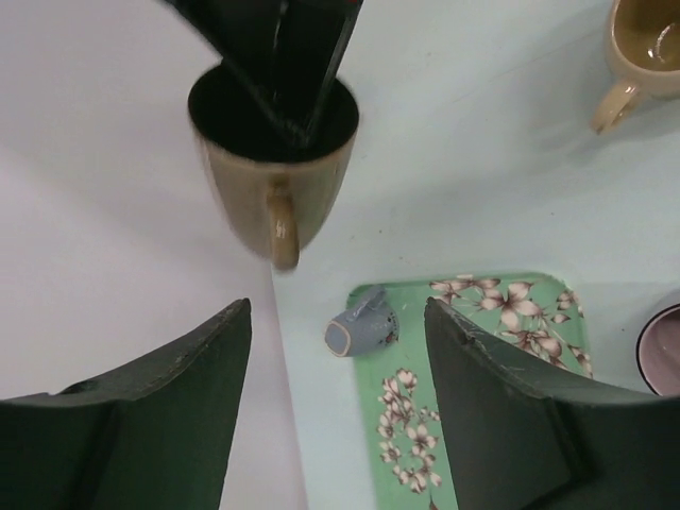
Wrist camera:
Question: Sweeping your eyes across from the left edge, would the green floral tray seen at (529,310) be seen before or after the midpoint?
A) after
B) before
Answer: A

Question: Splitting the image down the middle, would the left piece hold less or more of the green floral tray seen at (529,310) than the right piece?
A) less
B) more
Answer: A

